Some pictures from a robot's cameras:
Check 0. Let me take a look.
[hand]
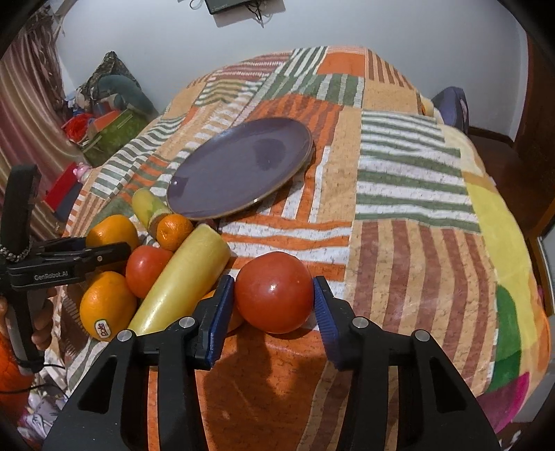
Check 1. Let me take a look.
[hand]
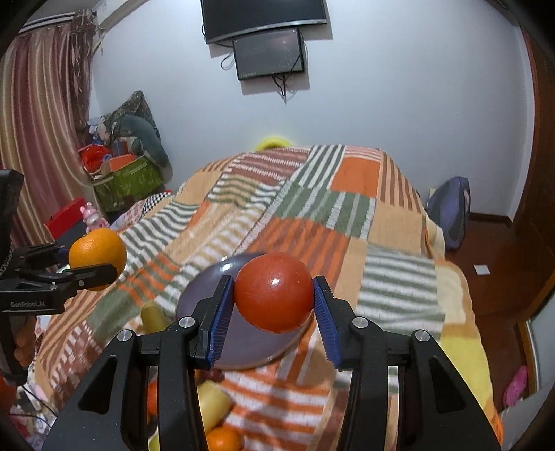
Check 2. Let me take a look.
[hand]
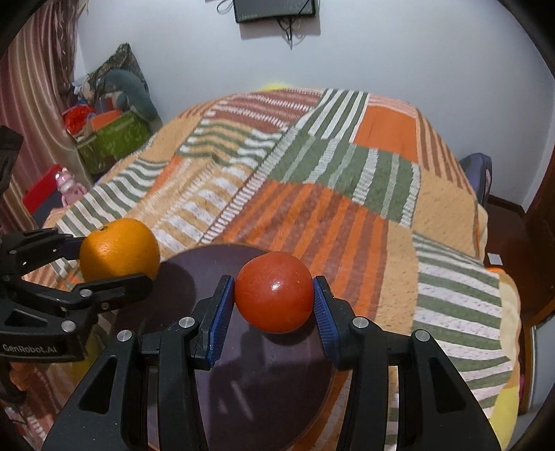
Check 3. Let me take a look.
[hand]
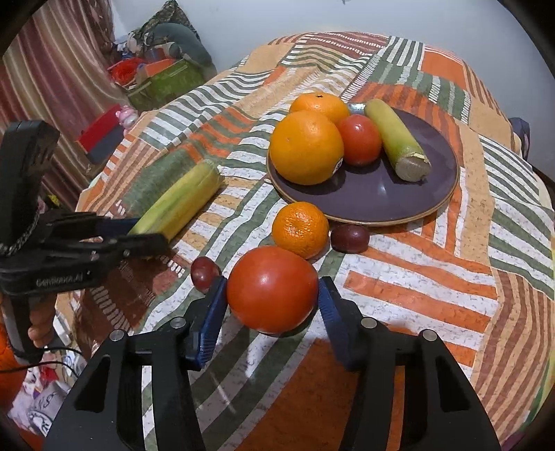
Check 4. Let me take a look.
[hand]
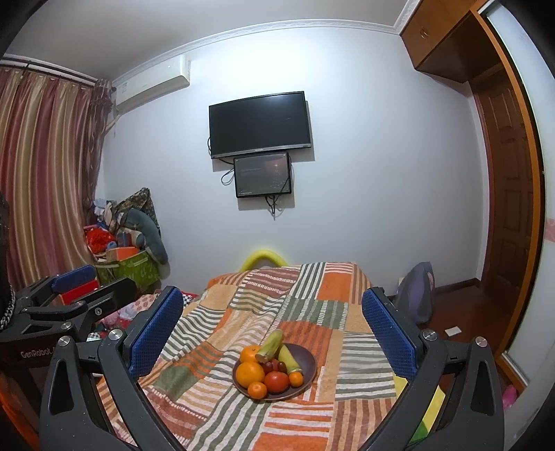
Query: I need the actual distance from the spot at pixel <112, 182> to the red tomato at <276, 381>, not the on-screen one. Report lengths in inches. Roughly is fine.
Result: 89
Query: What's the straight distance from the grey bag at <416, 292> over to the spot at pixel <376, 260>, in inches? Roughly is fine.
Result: 16
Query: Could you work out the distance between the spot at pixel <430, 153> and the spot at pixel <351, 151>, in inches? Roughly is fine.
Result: 28
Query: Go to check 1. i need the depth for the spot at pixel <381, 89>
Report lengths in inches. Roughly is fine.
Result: 36
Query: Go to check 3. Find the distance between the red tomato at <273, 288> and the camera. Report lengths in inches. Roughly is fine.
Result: 4
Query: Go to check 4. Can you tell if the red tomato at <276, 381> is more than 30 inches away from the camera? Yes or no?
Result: no
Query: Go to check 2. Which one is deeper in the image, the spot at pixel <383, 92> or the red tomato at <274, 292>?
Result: spot at pixel <383, 92>
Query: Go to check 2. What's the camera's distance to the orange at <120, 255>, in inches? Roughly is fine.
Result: 4
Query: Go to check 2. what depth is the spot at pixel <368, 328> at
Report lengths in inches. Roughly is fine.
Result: 3
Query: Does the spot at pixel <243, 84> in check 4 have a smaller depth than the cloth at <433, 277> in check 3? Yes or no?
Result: no
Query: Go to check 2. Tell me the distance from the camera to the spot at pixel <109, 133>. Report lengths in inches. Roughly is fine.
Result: 38
